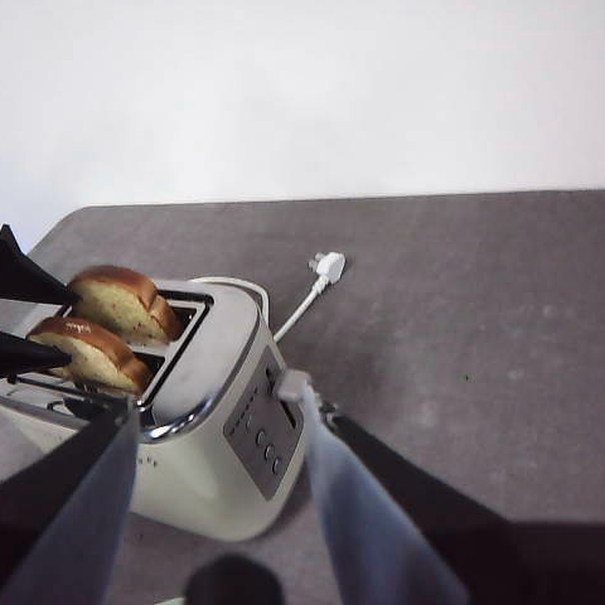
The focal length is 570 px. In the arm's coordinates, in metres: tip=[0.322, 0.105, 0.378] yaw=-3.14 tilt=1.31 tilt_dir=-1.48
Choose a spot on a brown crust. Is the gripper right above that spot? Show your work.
Brown crust: pixel (78, 328)
Where the gripper would land: below the image
Error right in the image ≈ -0.164 m
Error up in the image ≈ 0.248 m
Image right, in the arm's axes = (cos(yaw), sin(yaw)) = (cos(-3.14), sin(-3.14)) = (-1.000, -0.002)
Image up, in the arm's axes = (-sin(yaw), cos(yaw)) = (0.002, -1.000)
Move = error right * image right + error up * image up = -0.164 * (-1.000, -0.002) + 0.248 * (0.002, -1.000) = (0.164, -0.248) m
Goal = tip + move = (0.322, 0.105) + (0.164, -0.248) = (0.486, -0.143) m
Length of the move = sqrt(0.164^2 + (-0.248)^2) = 0.297 m
Lined up (within 0.02 m)? 0.297 >= 0.02, so no
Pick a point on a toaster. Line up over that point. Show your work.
Toaster: pixel (221, 448)
Where the gripper would land: below the image
Error right in the image ≈ -0.073 m
Error up in the image ≈ 0.173 m
Image right, in the arm's axes = (cos(yaw), sin(yaw)) = (cos(-3.14), sin(-3.14)) = (-1.000, -0.002)
Image up, in the arm's axes = (-sin(yaw), cos(yaw)) = (0.002, -1.000)
Move = error right * image right + error up * image up = -0.073 * (-1.000, -0.002) + 0.173 * (0.002, -1.000) = (0.073, -0.173) m
Goal = tip + move = (0.322, 0.105) + (0.073, -0.173) = (0.395, -0.068) m
Length of the move = sqrt(0.073^2 + (-0.173)^2) = 0.188 m
Lined up already (within 0.02 m)? 0.188 >= 0.02, so no
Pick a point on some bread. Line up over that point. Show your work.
Bread: pixel (103, 359)
Where the gripper would land: below the image
Error right in the image ≈ -0.148 m
Error up in the image ≈ 0.228 m
Image right, in the arm's axes = (cos(yaw), sin(yaw)) = (cos(-3.14), sin(-3.14)) = (-1.000, -0.002)
Image up, in the arm's axes = (-sin(yaw), cos(yaw)) = (0.002, -1.000)
Move = error right * image right + error up * image up = -0.148 * (-1.000, -0.002) + 0.228 * (0.002, -1.000) = (0.148, -0.228) m
Goal = tip + move = (0.322, 0.105) + (0.148, -0.228) = (0.470, -0.123) m
Length of the move = sqrt(0.148^2 + (-0.228)^2) = 0.272 m
Lined up already (within 0.02 m)? 0.272 >= 0.02, so no
